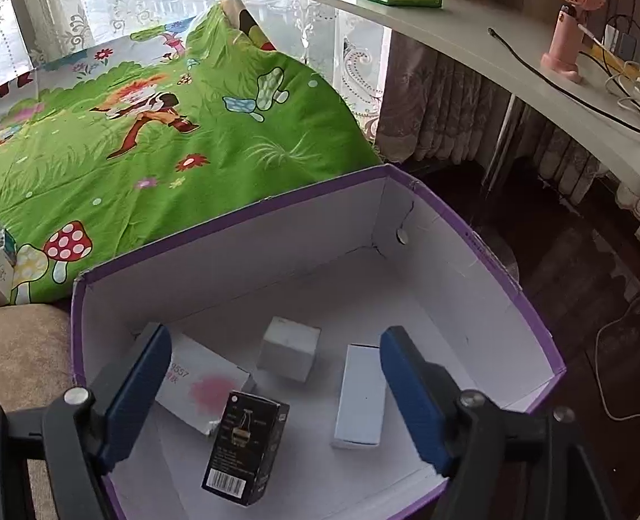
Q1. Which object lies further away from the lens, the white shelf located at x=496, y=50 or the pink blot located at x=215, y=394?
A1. the white shelf

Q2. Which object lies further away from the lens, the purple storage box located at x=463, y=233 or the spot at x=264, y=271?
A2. the spot at x=264, y=271

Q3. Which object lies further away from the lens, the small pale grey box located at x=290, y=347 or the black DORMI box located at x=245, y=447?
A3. the small pale grey box

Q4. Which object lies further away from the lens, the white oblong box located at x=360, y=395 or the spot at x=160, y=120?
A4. the spot at x=160, y=120

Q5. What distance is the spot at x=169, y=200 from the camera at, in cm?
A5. 28.5 centimetres

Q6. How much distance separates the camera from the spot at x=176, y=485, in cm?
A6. 23.0 centimetres

